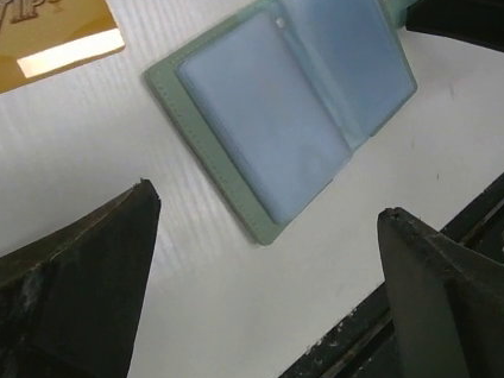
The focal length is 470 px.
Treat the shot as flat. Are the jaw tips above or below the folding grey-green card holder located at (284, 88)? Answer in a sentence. In the shot, the jaw tips are below the folding grey-green card holder located at (284, 88).
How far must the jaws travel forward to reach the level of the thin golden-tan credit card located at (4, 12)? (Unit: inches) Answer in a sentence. I'd say 2.9 inches.
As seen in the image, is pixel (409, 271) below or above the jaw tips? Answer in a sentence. In the image, pixel (409, 271) is below the jaw tips.
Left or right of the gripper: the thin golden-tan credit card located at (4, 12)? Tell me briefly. The thin golden-tan credit card located at (4, 12)? left.
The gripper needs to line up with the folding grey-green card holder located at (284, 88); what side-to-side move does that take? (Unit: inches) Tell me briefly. Close to 0.2 inches to the right.
